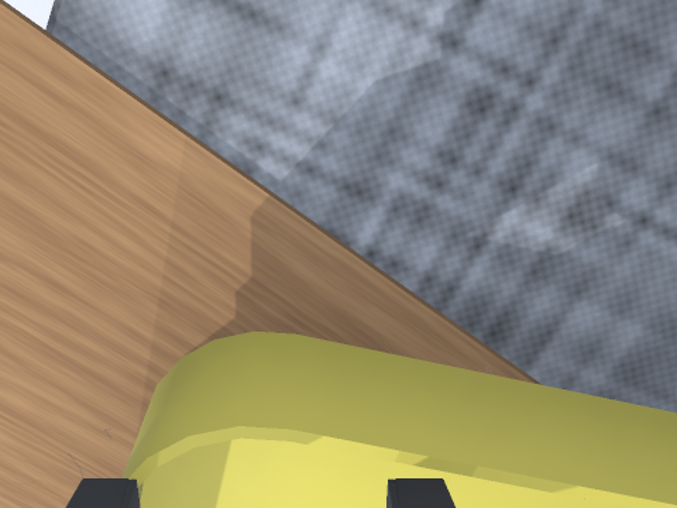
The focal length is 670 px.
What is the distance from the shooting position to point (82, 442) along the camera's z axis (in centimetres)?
15.9

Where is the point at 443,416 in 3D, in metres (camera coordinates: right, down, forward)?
(0.021, 0.032, 0.135)

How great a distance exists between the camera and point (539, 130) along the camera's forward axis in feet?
0.450

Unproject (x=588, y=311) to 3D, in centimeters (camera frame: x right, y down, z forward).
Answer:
(5.6, 1.3, 15.4)

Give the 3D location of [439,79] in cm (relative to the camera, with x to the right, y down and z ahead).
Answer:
(2.0, -3.4, 13.2)

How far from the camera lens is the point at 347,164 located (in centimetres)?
13.8

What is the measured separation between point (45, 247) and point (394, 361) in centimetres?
8.0

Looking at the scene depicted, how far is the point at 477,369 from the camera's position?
15.5 centimetres

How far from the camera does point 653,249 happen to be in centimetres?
14.8

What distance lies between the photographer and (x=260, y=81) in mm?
131

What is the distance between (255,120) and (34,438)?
0.095m

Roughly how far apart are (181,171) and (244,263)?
24 mm

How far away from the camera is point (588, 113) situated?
13.6 cm

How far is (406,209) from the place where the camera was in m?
0.143

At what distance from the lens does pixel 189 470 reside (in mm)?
160
